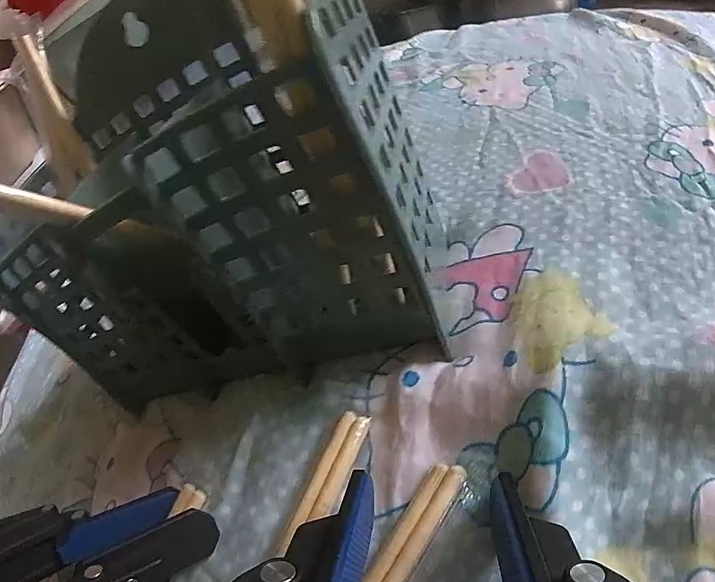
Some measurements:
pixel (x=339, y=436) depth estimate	14.4 centimeters
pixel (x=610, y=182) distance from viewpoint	18.0 centimeters
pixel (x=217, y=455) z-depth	16.7 centimeters
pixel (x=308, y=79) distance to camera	9.6 centimeters
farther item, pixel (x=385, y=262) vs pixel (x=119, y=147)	pixel (x=119, y=147)
